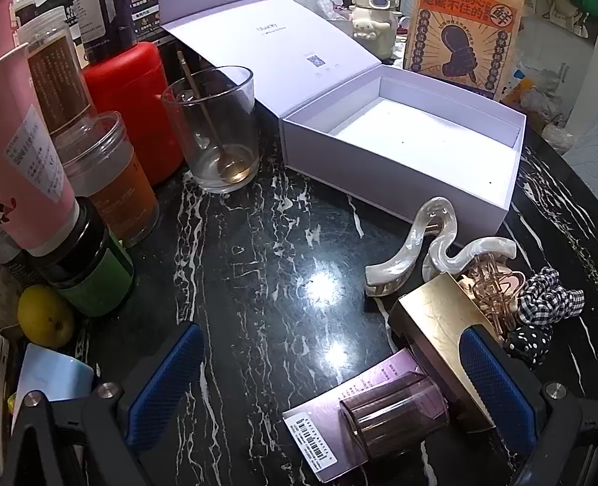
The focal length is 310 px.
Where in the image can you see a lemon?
(44, 315)

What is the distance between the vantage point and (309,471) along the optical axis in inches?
5.96

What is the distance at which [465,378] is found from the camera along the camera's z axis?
5.61 inches

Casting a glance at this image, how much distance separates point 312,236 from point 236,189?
0.320 ft

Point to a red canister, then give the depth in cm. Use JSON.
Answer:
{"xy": [134, 106], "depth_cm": 24.8}

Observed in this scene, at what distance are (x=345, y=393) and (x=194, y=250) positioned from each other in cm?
17.6

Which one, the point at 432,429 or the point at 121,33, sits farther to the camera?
the point at 121,33

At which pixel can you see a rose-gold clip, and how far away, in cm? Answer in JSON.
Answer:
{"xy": [496, 292], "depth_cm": 17.1}

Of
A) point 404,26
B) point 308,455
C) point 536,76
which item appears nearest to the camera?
point 308,455

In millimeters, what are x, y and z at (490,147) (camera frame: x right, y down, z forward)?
(250, -126, 334)

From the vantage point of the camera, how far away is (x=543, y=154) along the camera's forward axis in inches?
13.16

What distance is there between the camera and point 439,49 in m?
0.335

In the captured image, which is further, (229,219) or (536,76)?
(536,76)

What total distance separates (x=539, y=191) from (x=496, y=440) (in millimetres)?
289

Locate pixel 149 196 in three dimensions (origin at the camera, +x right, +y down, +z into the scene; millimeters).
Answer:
(-147, -45, 275)

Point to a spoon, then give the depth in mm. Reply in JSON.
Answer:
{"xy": [215, 131], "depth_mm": 247}

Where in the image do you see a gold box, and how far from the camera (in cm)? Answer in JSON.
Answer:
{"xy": [441, 327], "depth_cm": 16.4}

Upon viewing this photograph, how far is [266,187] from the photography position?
309 mm

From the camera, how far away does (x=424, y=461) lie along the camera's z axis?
0.478ft

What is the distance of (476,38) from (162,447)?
1.816ft

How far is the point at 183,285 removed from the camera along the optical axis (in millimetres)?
242

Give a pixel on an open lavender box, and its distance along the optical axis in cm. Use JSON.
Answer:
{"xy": [405, 146], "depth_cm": 33.6}

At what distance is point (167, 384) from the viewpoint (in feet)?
0.269
